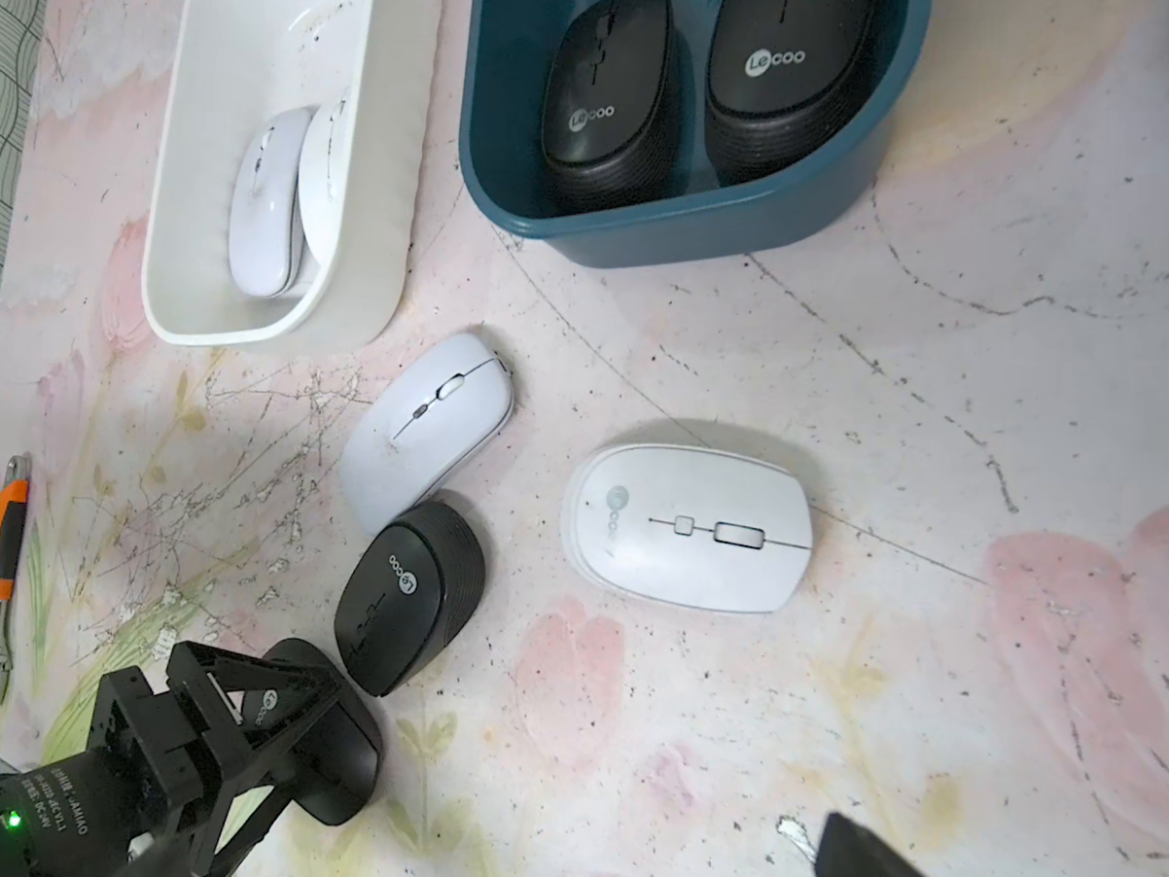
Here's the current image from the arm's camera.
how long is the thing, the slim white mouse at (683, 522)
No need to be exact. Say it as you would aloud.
Ninety-one millimetres
